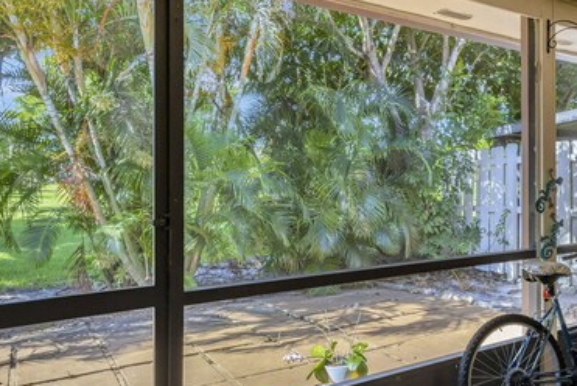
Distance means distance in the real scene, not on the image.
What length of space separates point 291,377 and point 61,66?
1.91 metres

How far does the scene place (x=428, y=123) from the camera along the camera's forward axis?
3.25 m

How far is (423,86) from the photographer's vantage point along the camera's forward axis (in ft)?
10.6

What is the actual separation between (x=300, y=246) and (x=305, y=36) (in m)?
1.20

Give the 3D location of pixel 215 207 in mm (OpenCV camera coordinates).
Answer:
(-329, 63, 2245)

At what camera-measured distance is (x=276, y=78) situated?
2633 mm

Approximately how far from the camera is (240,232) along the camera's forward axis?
2.35 m

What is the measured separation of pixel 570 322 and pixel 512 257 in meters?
0.75

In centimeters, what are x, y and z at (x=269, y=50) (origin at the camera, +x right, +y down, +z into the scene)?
(-10, -77, 260)

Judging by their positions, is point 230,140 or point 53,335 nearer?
point 53,335

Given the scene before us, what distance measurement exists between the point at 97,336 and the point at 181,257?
1.36 ft

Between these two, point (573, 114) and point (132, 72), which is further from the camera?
point (573, 114)

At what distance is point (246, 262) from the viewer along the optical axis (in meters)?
2.23

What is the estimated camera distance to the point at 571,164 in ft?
14.0

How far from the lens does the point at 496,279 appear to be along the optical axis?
3.28 metres

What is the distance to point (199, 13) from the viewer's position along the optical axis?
220cm

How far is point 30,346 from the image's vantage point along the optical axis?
1.72m

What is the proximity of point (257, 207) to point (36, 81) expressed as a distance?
1.17 meters

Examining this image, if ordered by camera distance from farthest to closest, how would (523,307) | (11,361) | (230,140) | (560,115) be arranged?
1. (560,115)
2. (523,307)
3. (230,140)
4. (11,361)

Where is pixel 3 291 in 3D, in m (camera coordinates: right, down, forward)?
(-0.90, 0.31, 1.62)

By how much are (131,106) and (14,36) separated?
424mm

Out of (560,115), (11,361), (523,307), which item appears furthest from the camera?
(560,115)

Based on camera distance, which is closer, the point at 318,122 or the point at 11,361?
the point at 11,361
